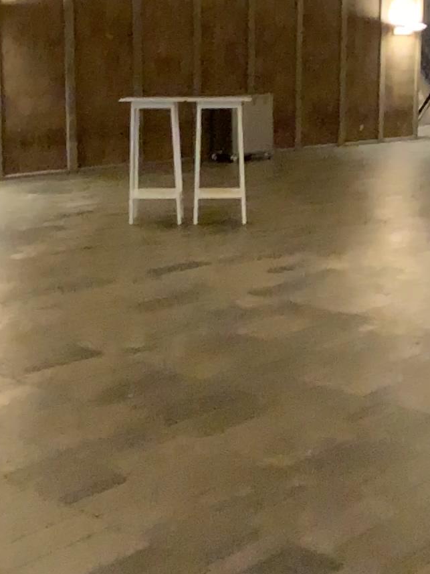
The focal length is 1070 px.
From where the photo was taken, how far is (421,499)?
3.77 metres

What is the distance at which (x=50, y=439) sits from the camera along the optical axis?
4312 mm

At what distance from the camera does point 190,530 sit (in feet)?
11.7

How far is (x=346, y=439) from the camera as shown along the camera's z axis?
4.34 m

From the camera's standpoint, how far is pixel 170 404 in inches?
185
